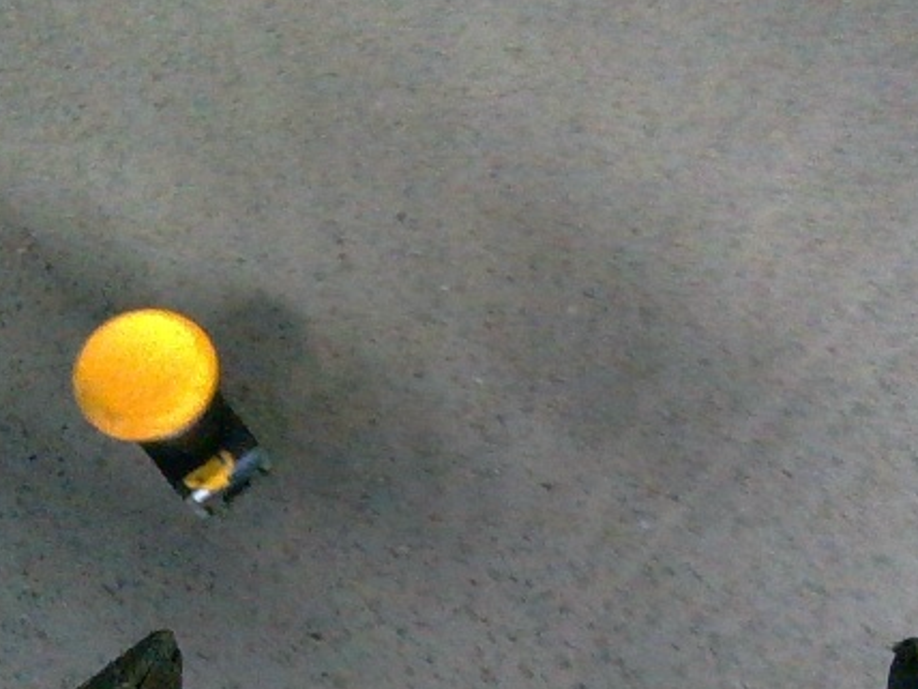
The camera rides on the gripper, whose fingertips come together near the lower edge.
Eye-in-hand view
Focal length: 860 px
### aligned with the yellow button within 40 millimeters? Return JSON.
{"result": false}

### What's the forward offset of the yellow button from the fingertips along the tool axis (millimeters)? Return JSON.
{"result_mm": 129}

